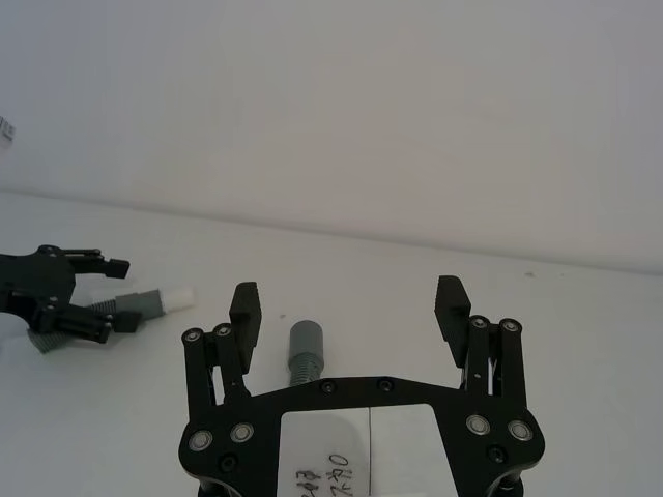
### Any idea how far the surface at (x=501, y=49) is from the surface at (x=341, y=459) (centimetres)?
Around 38.3 cm.

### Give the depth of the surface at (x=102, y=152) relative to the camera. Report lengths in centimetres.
About 49.3 cm from the camera.

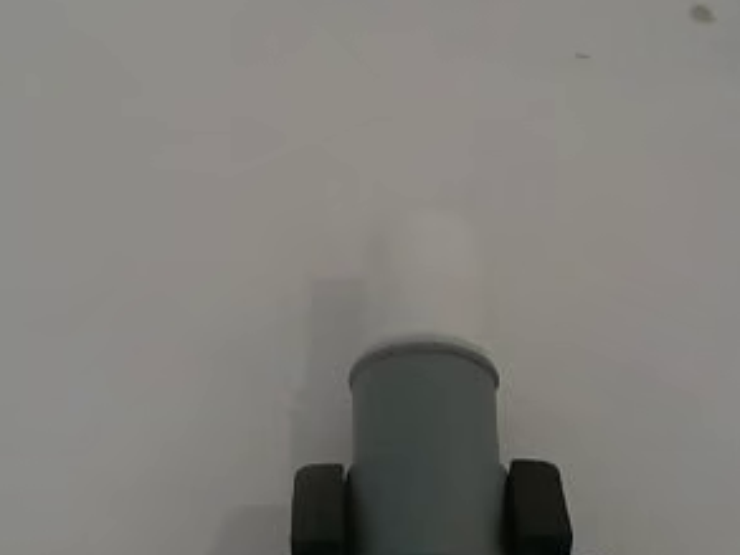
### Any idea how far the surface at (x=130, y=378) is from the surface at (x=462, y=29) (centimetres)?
Around 11.7 cm.

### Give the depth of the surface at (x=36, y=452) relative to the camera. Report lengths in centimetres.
About 19.1 cm from the camera.

